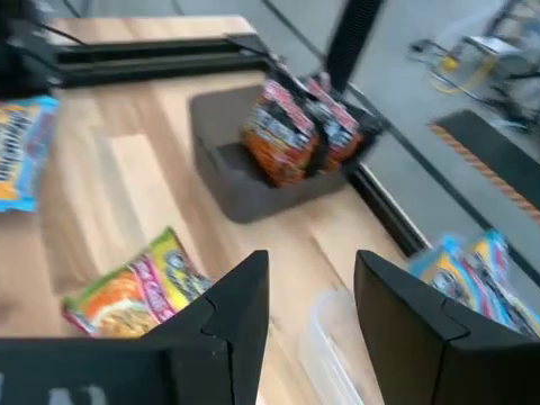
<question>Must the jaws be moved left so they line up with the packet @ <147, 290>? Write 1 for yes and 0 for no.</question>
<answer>1</answer>
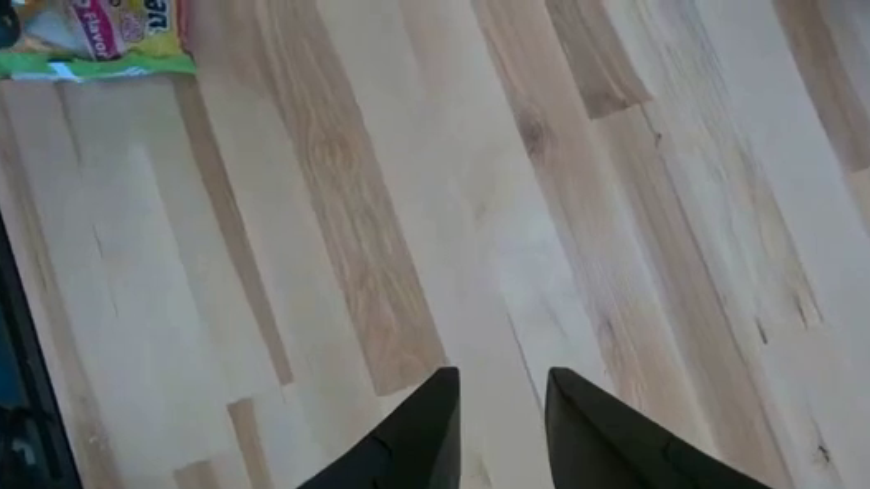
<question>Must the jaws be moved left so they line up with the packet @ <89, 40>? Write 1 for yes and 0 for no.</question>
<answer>1</answer>
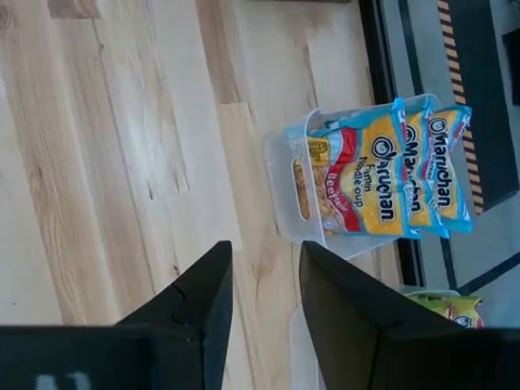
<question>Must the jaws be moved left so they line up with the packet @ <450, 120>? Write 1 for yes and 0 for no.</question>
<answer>0</answer>
